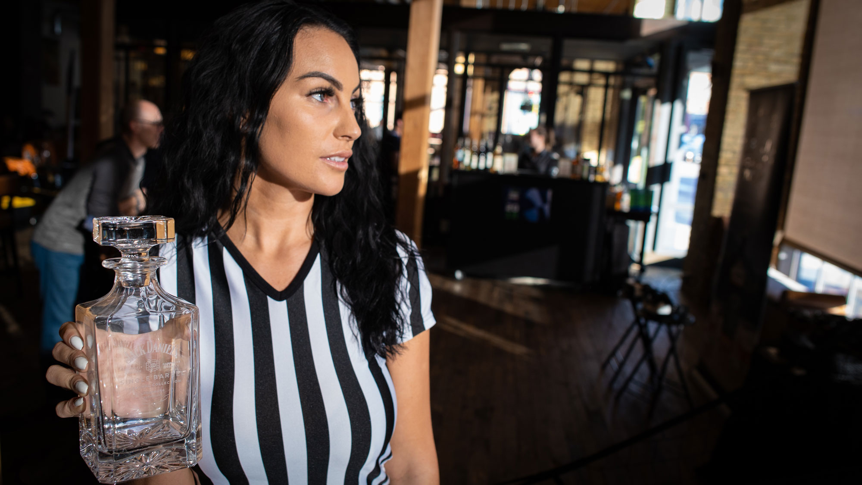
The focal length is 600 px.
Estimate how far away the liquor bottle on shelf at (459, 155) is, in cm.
657.0
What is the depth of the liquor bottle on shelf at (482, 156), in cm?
665.2
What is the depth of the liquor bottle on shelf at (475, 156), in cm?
665.6
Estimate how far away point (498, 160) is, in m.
6.504
